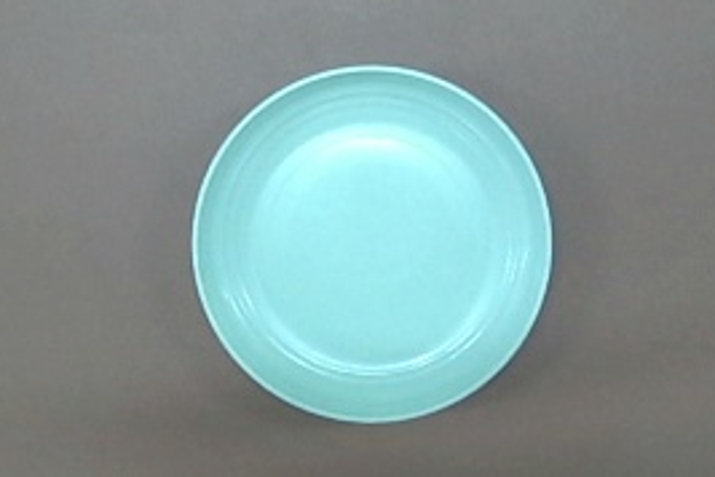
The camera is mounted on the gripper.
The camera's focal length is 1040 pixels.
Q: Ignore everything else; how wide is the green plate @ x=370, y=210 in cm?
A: about 19.6 centimeters
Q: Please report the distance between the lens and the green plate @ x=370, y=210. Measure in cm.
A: about 58.7 centimeters
